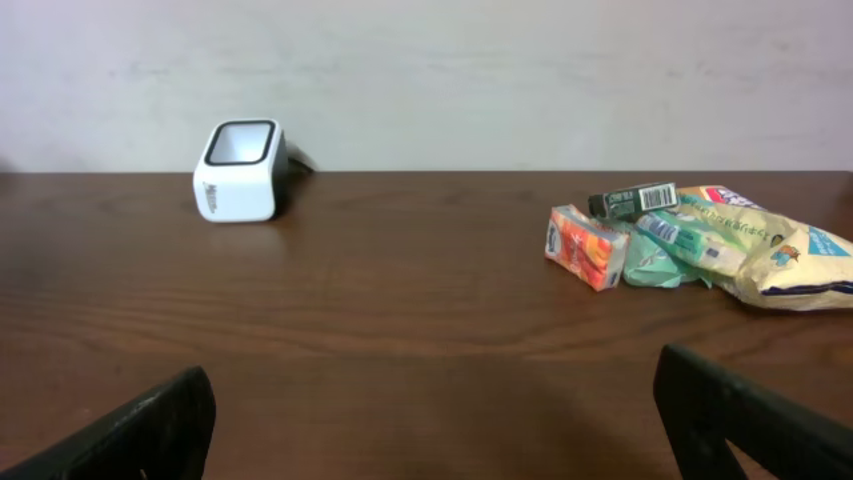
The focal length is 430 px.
How far to the left or right of where the gripper is pointing is the yellow bag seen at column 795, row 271? Answer: 26.0 centimeters right
hey which is nearer the gripper tips, the orange carton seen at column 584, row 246 or the barcode label seen at column 659, row 198? Answer: the orange carton
Give the along-axis distance from the fingertip plane to the yellow bag. Answer: 19.4 centimeters
